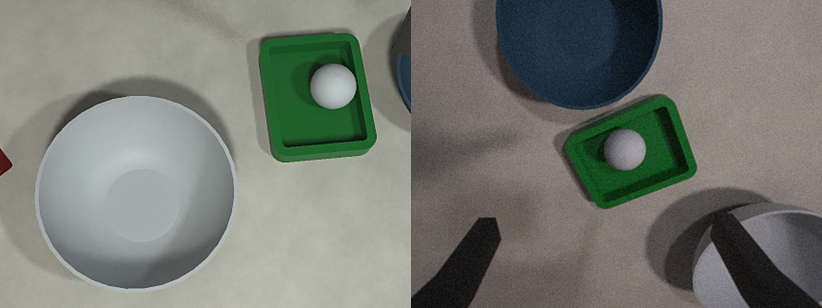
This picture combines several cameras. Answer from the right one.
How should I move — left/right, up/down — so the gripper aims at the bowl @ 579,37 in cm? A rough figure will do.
left by 2; up by 7
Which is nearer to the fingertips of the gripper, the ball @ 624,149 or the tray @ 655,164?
ball
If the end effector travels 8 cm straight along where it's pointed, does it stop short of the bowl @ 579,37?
yes
